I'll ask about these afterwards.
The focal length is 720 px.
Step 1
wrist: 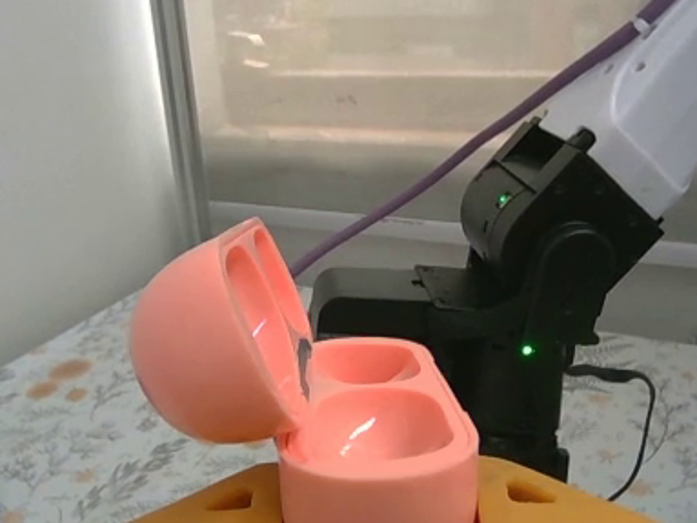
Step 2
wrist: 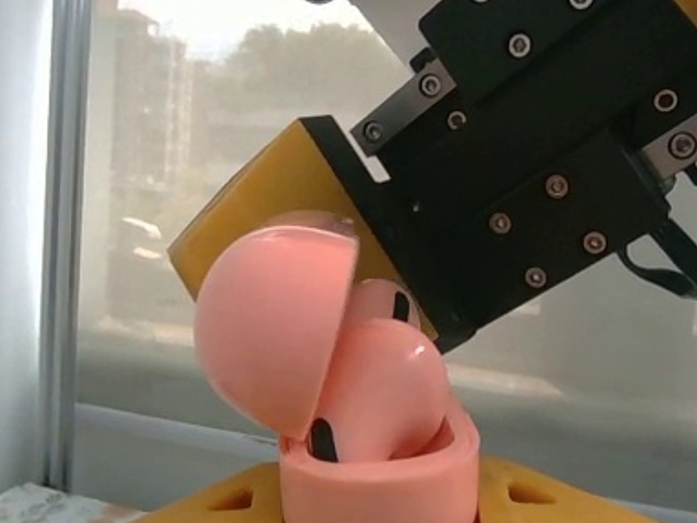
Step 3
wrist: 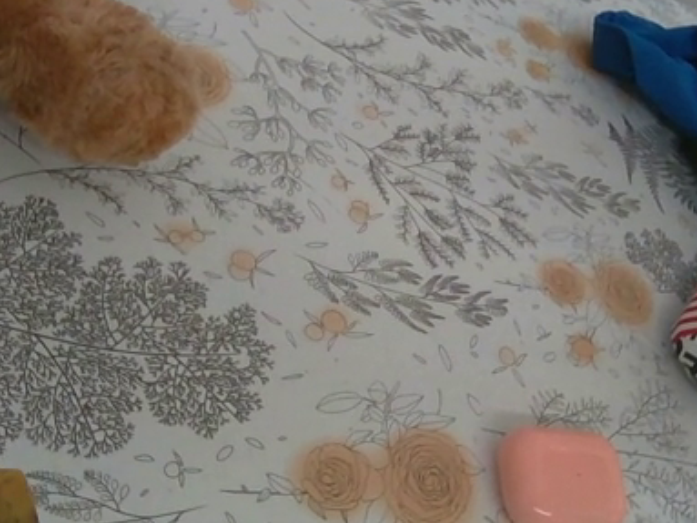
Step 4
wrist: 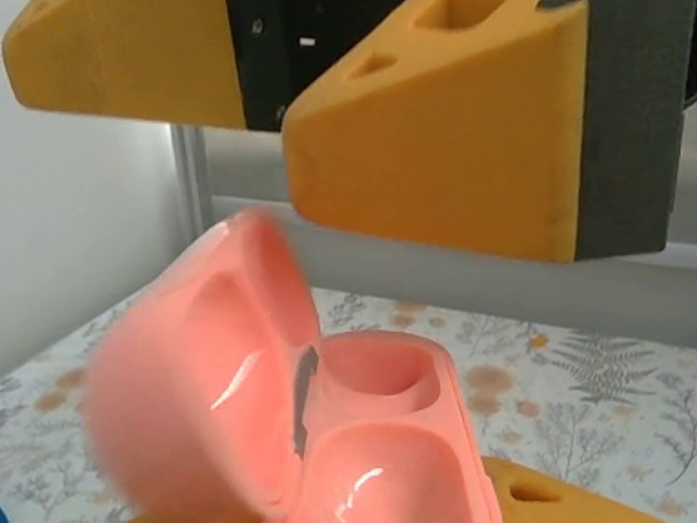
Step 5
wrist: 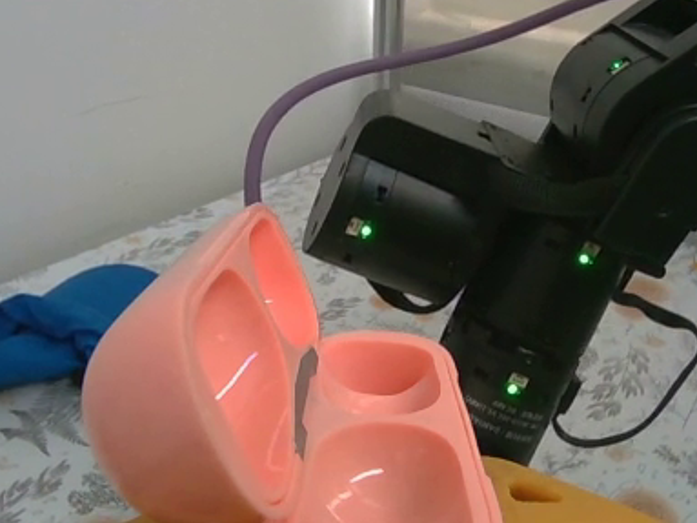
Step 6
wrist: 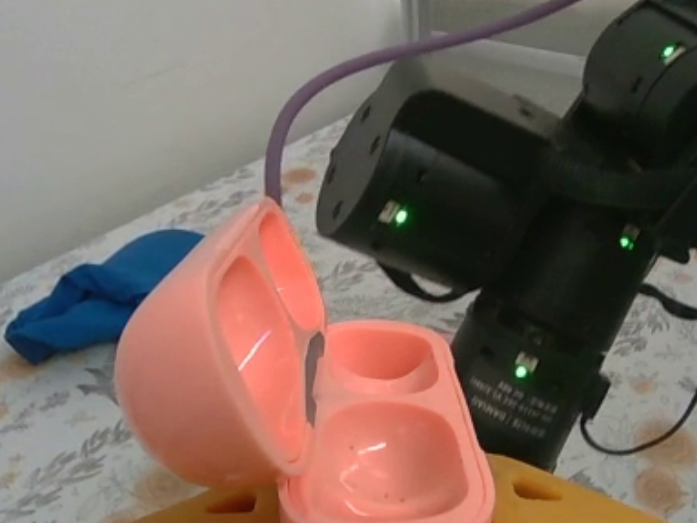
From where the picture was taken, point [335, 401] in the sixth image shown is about 8.6 cm away.
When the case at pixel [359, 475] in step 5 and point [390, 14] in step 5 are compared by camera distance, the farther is point [390, 14] in step 5.
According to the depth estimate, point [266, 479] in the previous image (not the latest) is 6.5 cm from the camera.
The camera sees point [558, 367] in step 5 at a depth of 28.4 cm.
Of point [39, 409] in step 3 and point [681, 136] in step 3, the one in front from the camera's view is point [39, 409] in step 3.
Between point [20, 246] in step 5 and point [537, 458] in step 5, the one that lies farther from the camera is point [20, 246] in step 5.
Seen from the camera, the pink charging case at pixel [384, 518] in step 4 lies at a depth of 6.5 cm.
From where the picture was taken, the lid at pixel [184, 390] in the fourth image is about 5.8 cm away.
